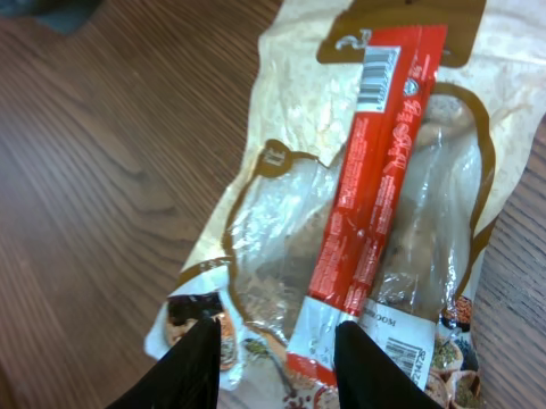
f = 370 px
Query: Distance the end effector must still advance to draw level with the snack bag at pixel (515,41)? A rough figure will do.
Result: 0.10 m
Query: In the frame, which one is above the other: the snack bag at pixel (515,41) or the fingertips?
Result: The snack bag at pixel (515,41)
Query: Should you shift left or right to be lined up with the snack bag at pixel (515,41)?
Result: Right
